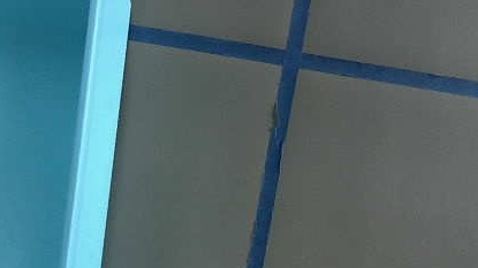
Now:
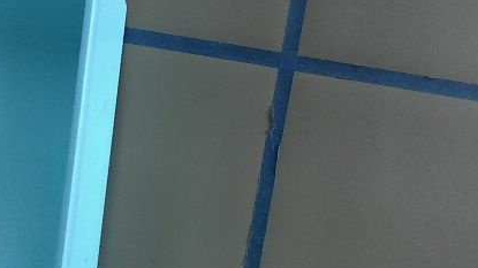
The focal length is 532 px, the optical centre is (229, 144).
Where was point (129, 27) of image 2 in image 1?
[134, 24]
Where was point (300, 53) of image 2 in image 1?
[304, 50]
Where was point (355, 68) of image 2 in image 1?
[359, 66]
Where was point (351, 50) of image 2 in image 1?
[356, 47]
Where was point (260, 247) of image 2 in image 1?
[265, 245]
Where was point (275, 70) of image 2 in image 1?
[280, 68]
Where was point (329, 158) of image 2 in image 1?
[334, 155]
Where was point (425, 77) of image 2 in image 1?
[430, 75]
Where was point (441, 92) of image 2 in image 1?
[446, 90]
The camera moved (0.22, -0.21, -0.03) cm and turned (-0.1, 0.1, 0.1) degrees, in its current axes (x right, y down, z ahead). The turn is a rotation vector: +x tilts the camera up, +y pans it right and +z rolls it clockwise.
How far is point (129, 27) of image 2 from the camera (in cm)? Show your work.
In image 1: (134, 24)
Lens distortion: small
Corrected for the turn = (134, 24) rotated by (0.1, -0.1, -0.1) degrees = (133, 23)
Shift in x = 133 - 129 = 4 px, too small to triangulate
Depth by eye ≈ 33.8 cm
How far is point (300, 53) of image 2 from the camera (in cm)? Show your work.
In image 1: (304, 50)
Lens distortion: small
Corrected for the turn = (304, 50) rotated by (0.1, -0.1, -0.1) degrees = (303, 49)
Shift in y = 49 - 53 = -4 px, too small to triangulate
Depth by eye ≈ 33.7 cm
